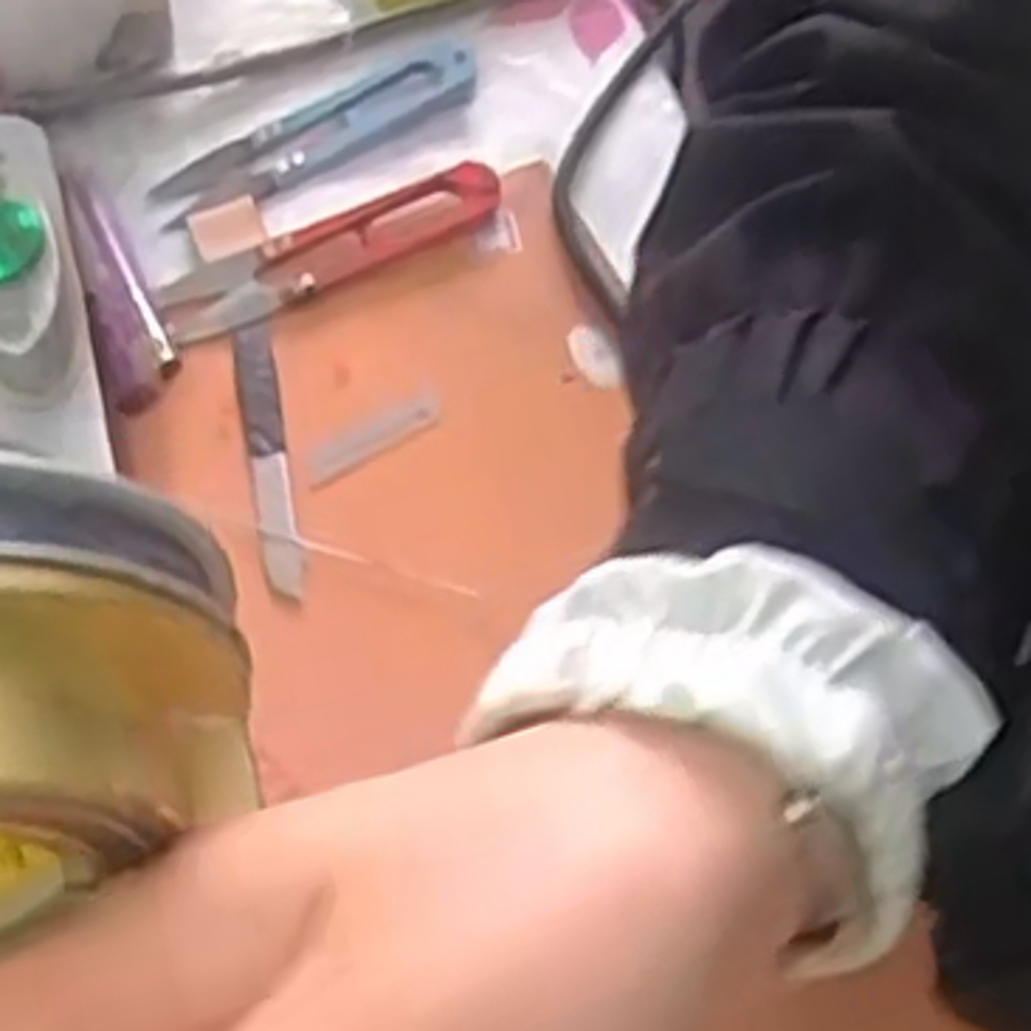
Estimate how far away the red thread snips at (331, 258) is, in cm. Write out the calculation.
Edge pixels: (163, 318), (501, 185)
Physical span ≈ 10.1 cm
Span in the image = √((501 − 163)² + (318 − 185)²) = 363 px
Focal length ≈ 1630 px
Depth = focal length × physical span ÷ span in the image = 1630 × 10.1 ÷ 363 = 45.4 cm
